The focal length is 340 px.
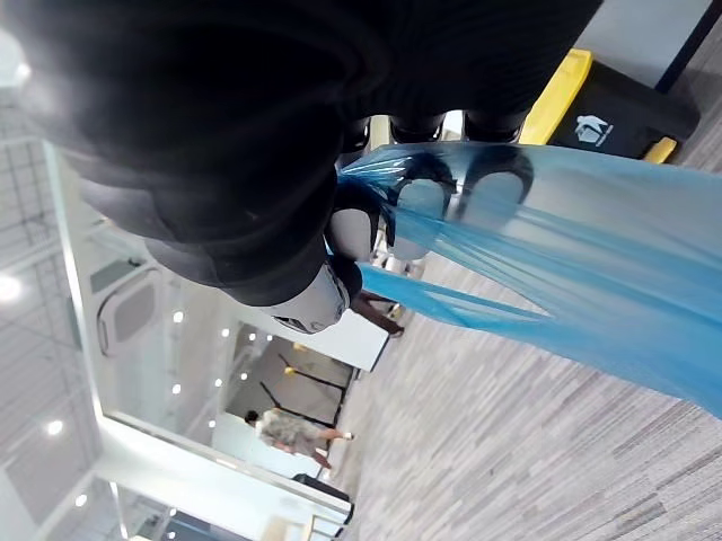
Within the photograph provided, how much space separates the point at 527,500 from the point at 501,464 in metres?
0.169

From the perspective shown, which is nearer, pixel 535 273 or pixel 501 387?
pixel 535 273

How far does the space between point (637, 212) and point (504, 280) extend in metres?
0.038

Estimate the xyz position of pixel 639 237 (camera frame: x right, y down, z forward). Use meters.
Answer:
(0.077, -0.012, 0.090)

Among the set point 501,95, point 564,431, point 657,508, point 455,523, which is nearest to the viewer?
point 501,95

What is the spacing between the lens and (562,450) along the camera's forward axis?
0.963m

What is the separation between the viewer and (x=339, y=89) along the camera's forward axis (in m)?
0.061

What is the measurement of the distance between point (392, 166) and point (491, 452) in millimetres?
1453

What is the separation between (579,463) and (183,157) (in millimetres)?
1164

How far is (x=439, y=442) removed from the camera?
174.7 cm

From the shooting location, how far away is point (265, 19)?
0.138 feet

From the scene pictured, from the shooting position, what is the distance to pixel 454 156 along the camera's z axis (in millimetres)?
86

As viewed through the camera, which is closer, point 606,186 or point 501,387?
point 606,186

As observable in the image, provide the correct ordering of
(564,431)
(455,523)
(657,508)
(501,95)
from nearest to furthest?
(501,95) < (657,508) < (564,431) < (455,523)

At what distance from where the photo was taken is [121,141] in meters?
0.046

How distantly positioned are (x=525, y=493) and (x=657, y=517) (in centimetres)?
41.3

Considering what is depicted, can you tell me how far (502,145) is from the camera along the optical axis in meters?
0.096

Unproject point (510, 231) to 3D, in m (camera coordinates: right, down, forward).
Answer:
(0.042, -0.014, 0.089)

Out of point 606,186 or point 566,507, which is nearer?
point 606,186

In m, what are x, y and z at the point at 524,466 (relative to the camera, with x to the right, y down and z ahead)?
(0.548, 0.585, 1.082)

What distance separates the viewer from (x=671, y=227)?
87 mm

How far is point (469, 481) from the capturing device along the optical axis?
134.1 centimetres

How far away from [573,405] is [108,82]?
121.4 centimetres
